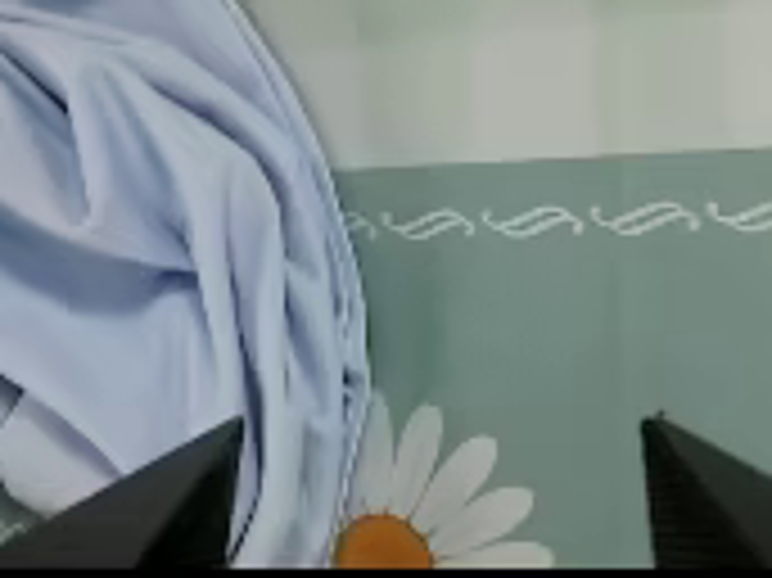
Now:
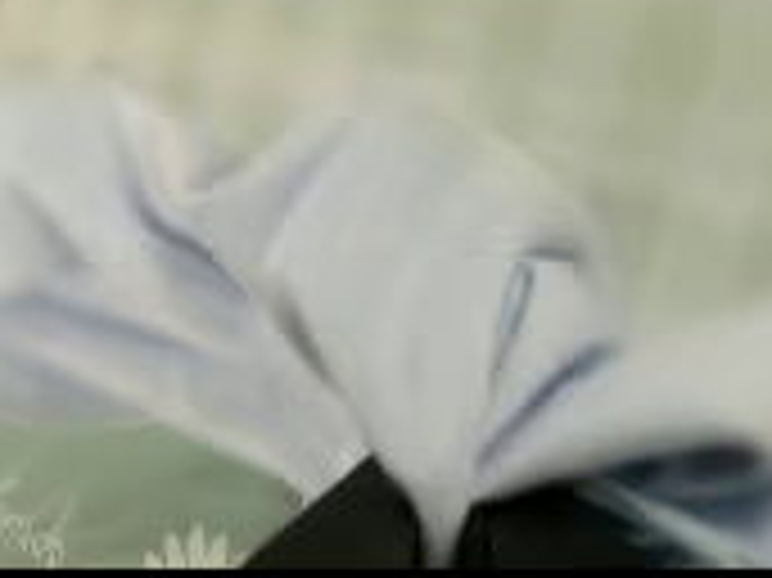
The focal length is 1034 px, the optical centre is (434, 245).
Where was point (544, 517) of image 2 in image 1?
on the gripper
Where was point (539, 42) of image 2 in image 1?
out of view
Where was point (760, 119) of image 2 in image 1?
out of view
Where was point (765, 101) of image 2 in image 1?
out of view
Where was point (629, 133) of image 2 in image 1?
out of view
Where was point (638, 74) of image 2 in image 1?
out of view
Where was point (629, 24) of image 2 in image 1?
out of view
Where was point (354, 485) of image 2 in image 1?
on the gripper
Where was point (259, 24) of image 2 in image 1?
out of view
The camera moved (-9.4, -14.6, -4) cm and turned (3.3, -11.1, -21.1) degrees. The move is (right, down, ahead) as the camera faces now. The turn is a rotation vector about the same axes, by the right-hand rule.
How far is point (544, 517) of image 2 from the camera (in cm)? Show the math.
In image 1: it moves with the camera, so can't triangulate
Estimated depth ≈ 14.7 cm
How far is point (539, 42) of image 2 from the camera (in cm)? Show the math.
In image 1: out of view, so can't triangulate
Estimated depth ≈ 48.2 cm
